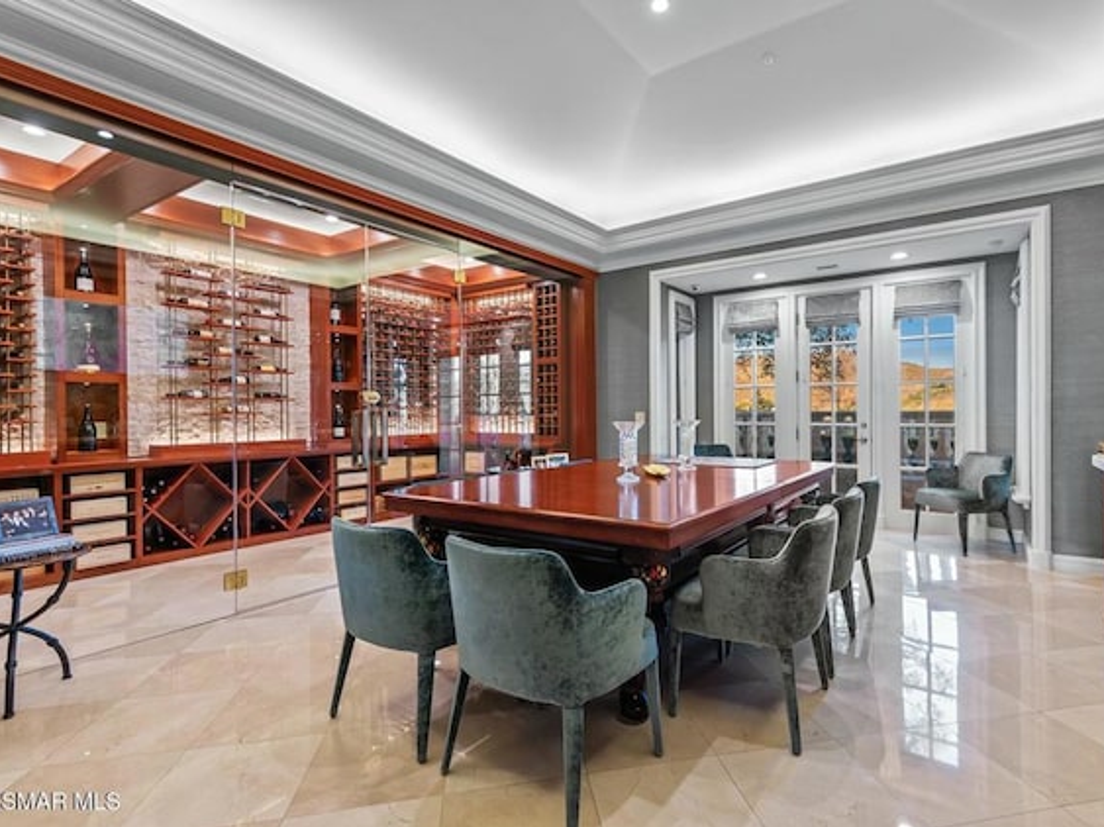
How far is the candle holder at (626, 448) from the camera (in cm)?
283.6
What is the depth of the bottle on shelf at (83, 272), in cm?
425.0
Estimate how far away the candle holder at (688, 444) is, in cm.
330.9
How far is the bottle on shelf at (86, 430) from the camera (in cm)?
426.2
